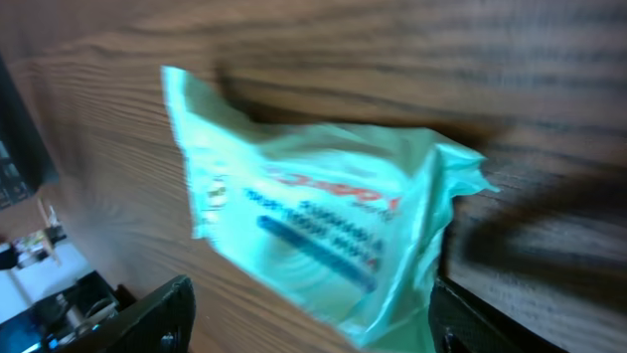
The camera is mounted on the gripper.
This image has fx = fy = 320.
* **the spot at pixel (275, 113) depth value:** 5.2 inches
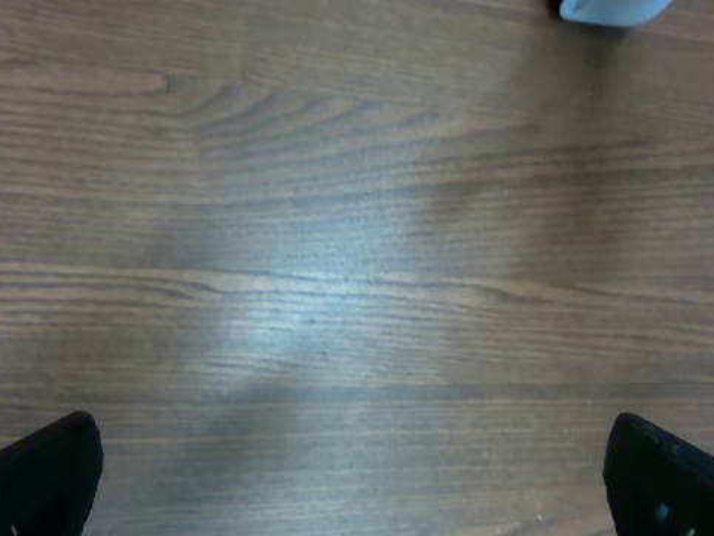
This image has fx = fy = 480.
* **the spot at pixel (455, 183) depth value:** 13.4 inches
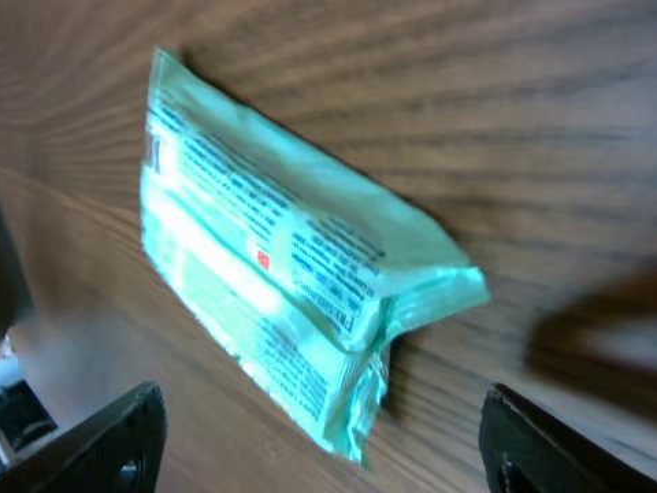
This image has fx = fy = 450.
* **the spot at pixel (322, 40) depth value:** 4.4 inches
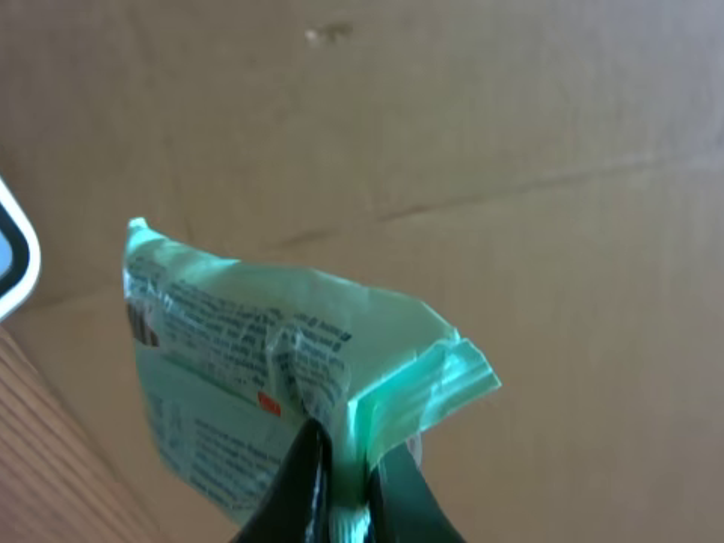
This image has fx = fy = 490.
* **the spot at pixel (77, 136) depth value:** 9.5 inches
